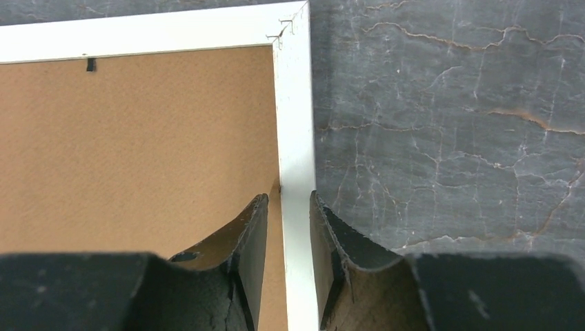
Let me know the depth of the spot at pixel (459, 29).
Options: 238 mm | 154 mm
154 mm
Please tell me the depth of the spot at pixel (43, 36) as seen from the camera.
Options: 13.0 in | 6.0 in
6.0 in
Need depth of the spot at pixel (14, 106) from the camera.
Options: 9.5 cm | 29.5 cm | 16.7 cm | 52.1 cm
16.7 cm
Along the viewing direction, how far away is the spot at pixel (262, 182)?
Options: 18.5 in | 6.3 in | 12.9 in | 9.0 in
6.3 in
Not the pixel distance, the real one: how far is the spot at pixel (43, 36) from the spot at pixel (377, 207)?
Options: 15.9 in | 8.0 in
8.0 in
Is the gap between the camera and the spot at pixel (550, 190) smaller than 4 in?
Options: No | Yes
No
